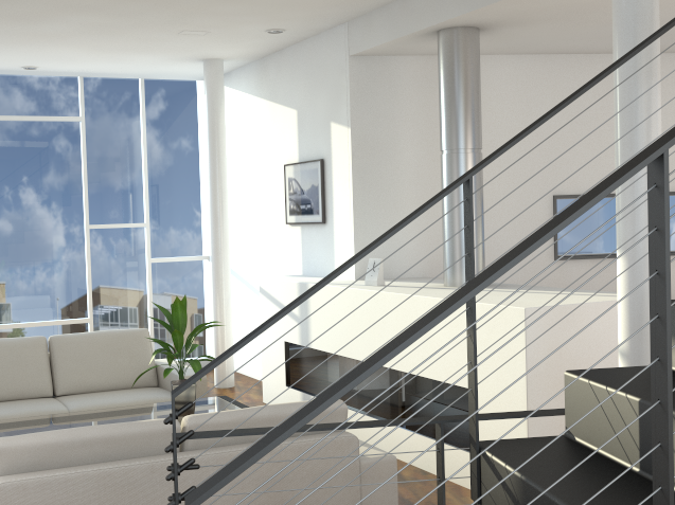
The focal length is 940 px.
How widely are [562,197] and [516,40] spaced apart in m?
1.10

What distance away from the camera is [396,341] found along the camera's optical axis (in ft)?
4.60

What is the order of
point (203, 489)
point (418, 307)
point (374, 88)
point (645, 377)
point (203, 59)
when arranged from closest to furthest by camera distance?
point (203, 489) < point (645, 377) < point (418, 307) < point (374, 88) < point (203, 59)

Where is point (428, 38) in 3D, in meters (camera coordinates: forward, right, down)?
(5.22, 0.50, -1.18)

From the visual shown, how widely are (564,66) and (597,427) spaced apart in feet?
13.4

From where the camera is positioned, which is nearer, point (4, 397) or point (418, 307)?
point (418, 307)

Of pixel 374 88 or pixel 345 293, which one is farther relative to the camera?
pixel 374 88

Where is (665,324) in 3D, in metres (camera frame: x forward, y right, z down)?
(1.46, 0.50, 0.11)

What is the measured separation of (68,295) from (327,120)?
2769mm

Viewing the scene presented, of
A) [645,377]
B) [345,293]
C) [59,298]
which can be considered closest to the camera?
[645,377]

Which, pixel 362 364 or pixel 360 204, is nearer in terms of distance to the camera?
pixel 362 364

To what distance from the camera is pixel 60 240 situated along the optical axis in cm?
732

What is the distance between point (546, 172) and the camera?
5.95 metres

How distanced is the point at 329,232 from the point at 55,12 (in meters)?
2.13

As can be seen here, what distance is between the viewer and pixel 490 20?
4800 mm

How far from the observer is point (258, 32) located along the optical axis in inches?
231

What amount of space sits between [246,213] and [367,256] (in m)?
1.76

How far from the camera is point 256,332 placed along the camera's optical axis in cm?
221

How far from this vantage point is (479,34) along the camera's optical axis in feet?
16.4

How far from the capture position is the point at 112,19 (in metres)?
5.31

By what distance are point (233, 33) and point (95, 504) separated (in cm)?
362

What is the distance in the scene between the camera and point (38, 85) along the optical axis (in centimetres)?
721

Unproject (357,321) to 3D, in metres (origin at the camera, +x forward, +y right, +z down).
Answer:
(5.08, 0.11, 0.37)
